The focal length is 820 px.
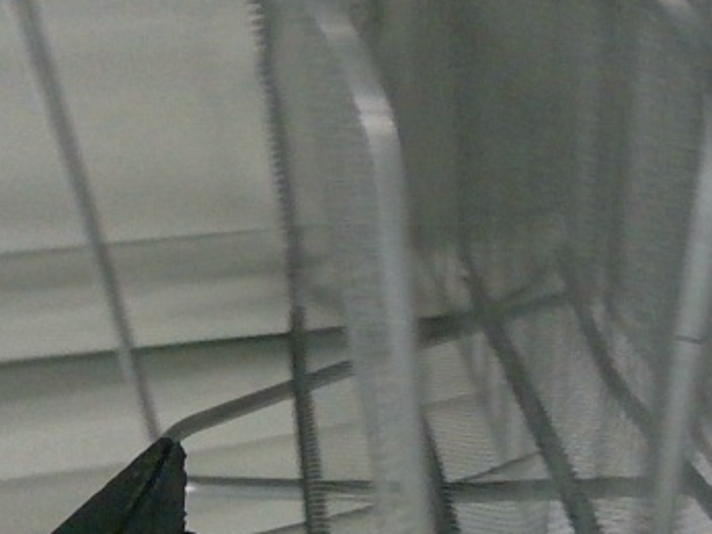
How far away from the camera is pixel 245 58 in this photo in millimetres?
455

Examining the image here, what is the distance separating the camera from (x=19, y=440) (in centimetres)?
53.9

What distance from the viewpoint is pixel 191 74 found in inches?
17.84

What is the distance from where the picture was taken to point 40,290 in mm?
497

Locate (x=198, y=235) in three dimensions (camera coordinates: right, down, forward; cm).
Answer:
(-9.4, -1.9, 49.9)

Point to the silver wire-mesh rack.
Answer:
[583, 270]

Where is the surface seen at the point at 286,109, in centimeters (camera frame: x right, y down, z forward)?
(-4.0, -9.0, 47.3)

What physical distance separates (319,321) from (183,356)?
3.59 inches

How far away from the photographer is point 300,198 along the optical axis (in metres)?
0.50

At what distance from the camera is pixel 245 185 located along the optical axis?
490 millimetres

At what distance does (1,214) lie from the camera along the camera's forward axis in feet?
1.56

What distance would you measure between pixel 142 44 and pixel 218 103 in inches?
2.00

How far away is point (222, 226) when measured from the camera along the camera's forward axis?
50.0cm

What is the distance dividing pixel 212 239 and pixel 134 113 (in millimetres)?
88
